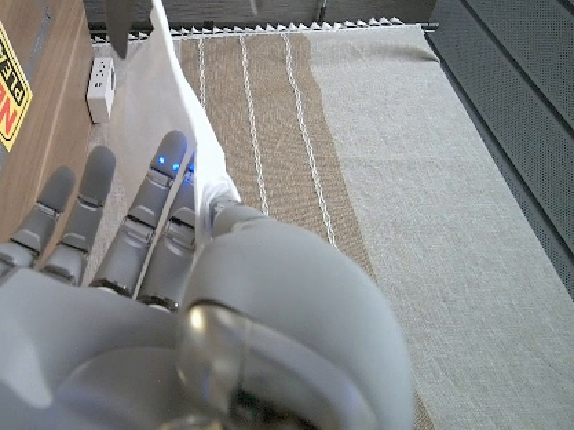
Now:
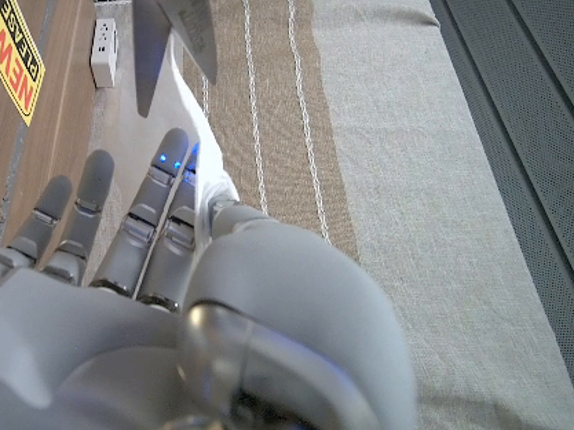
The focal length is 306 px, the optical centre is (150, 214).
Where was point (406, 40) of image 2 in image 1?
[407, 75]
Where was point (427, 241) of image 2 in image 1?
[457, 281]
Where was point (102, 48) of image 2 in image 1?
[99, 84]
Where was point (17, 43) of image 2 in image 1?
out of view
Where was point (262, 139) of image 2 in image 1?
[265, 172]
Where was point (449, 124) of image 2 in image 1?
[463, 155]
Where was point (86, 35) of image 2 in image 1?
[82, 72]
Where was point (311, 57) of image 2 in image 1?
[311, 91]
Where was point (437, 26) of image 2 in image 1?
[436, 62]
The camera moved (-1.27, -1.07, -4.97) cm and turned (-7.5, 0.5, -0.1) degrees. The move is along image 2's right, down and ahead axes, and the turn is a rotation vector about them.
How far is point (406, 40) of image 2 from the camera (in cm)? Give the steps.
Match in image 1: (407, 75)
Lens distortion: small, but non-square pixels can throw off triangulation
Estimated depth ≈ 72.1 cm
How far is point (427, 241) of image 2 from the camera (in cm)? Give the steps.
Match in image 1: (457, 281)
Lens distortion: small
With the camera's turn undone = (457, 281) rotated by (7.5, -0.5, 0.1) degrees = (446, 240)
Shift in x = 446 - 427 = 19 px
Pixels from centre = 446 - 150 = 296 px
Depth = (focal length × move right - pixels from centre × move ahead) / shift = (306 × (-1.27) - 296 × (-4.97)) / 19 = (-388.62 - (-1471.12)) / 19 = 1082.5 / 19 = 57.0 cm
